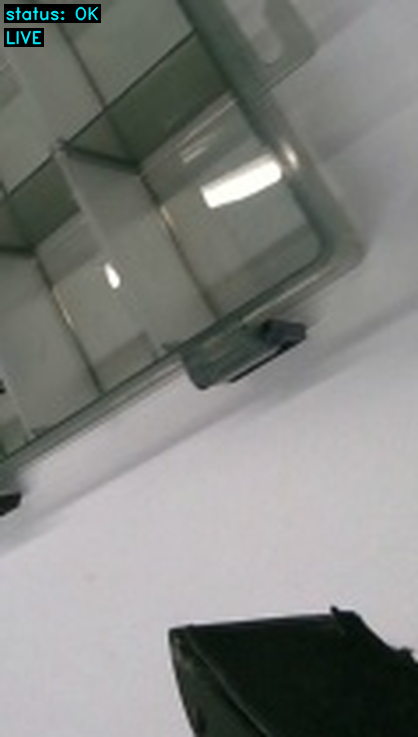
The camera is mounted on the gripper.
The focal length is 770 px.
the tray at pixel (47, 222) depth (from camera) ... 23.9 centimeters
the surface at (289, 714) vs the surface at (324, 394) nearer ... The surface at (289, 714)
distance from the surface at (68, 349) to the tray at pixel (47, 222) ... 4.1 centimeters
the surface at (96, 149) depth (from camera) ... 20.9 centimeters
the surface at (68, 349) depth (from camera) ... 24.3 centimeters
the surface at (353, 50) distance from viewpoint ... 20.4 centimeters
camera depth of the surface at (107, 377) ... 24.6 centimeters
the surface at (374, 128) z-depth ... 20.4 centimeters
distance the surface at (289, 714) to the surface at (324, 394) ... 14.9 centimeters
